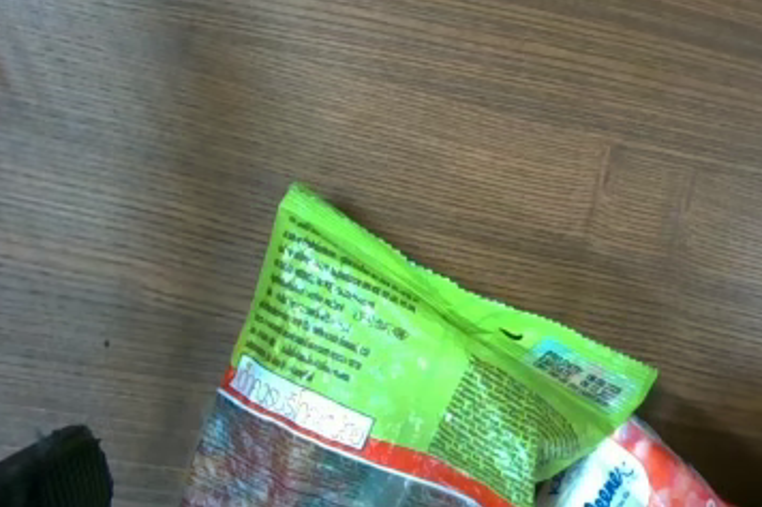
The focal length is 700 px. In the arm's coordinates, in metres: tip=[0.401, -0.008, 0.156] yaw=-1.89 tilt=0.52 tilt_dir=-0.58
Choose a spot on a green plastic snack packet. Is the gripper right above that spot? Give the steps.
Green plastic snack packet: pixel (416, 398)
Spot straight below the gripper: (393, 339)
Error right in the picture ~ 0.008 m
Error up in the picture ~ -0.018 m
Picture right, in the arm's axes = (cos(yaw), sin(yaw)) = (cos(-1.89), sin(-1.89)) = (-0.314, -0.949)
Picture up, in the arm's axes = (-sin(yaw), cos(yaw)) = (0.949, -0.314)
Move = error right * picture right + error up * picture up = 0.008 * (-0.314, -0.949) + (-0.018) * (0.949, -0.314) = (-0.020, -0.002) m
Target = tip + move = (0.401, -0.008) + (-0.020, -0.002) = (0.381, -0.010) m
Distance to move = sqrt((-0.020)**2 + (-0.002)**2) = 0.02010 m
Lined up (within 0.02 m)? 0.02010 >= 0.02, so no
